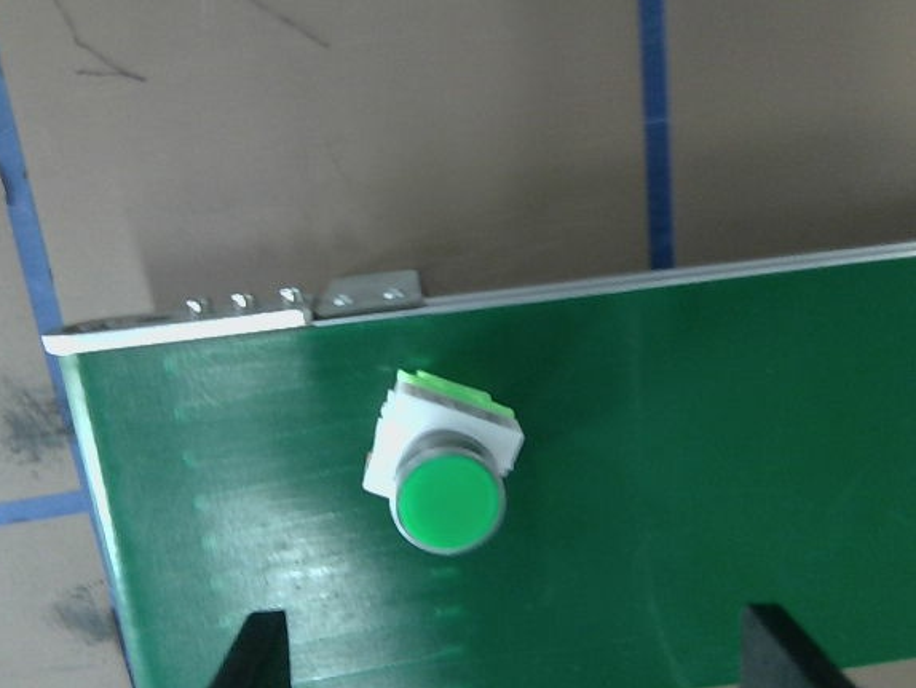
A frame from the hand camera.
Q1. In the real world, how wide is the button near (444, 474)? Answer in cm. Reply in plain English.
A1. The physical width of the button near (444, 474) comes out to 3.0 centimetres.

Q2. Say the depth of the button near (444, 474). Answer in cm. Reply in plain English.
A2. The z-distance from the camera to the button near (444, 474) is 20.5 centimetres.

